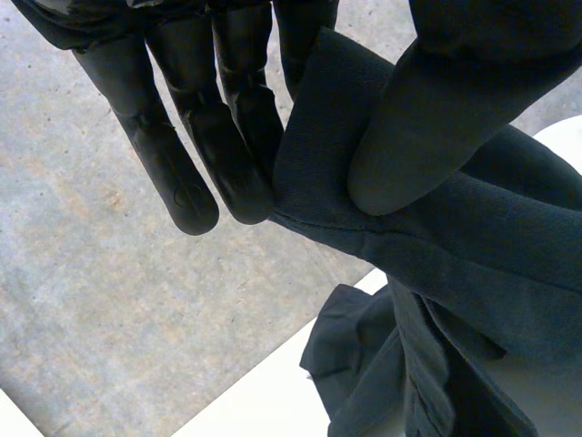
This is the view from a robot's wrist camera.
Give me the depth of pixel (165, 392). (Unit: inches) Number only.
25.7
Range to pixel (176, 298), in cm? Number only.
66.1
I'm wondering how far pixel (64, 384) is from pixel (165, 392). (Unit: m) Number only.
0.172
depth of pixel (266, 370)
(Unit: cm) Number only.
64.4
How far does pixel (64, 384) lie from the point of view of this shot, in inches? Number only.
24.2
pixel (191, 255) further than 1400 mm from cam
nope
